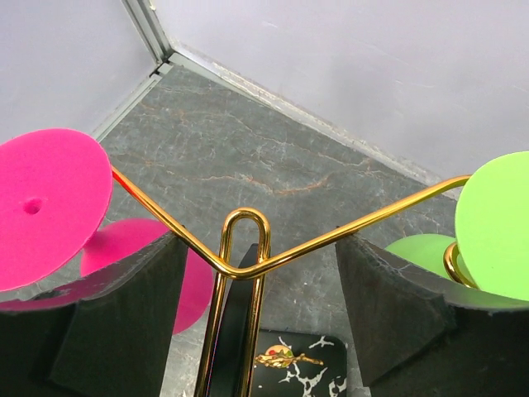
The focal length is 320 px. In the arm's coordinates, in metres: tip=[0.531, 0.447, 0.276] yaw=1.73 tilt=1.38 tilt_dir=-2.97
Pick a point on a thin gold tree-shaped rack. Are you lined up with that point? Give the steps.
Thin gold tree-shaped rack: at (219, 262)
Spot straight below the gripper: (284, 316)
Error right in the image ≈ -0.014 m
Error up in the image ≈ -0.018 m (measured parallel to the ground, though from here the point appears above the landing spot)
Image right, in the arm's axes = (cos(yaw), sin(yaw)) = (cos(1.73), sin(1.73)) = (-0.159, 0.987)
Image up, in the arm's axes = (-sin(yaw), cos(yaw)) = (-0.987, -0.159)
Move = error right · image right + error up · image up = -0.014 · (-0.159, 0.987) + (-0.018) · (-0.987, -0.159) = (0.020, -0.011) m
Target = tip + move = (0.531, 0.447) + (0.020, -0.011) = (0.551, 0.436) m
Length of the move = √(0.020² + (-0.011)²) = 0.023 m
Lined up (within 0.02 m)? 0.023 ≥ 0.02, so no
